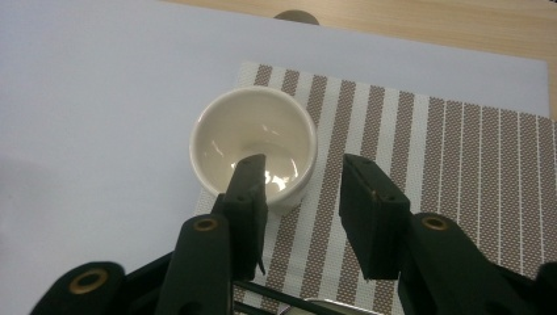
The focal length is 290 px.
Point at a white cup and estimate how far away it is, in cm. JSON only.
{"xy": [254, 121], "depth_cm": 16.5}
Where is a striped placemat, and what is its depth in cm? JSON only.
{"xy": [465, 154], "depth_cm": 20.2}
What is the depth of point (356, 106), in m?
0.218
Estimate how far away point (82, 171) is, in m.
0.213
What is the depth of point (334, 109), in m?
0.218
